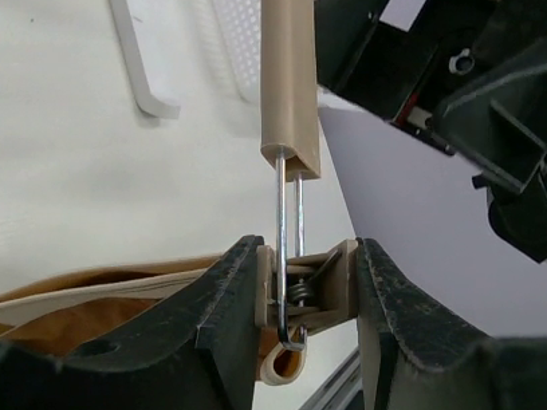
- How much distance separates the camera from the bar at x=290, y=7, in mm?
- 157 mm
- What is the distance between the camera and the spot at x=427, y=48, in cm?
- 27.6 cm
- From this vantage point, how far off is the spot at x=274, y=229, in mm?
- 644 mm
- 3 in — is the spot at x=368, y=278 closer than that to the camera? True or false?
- false
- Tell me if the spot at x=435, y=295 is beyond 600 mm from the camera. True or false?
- true
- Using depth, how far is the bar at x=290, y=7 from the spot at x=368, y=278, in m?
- 0.091 m
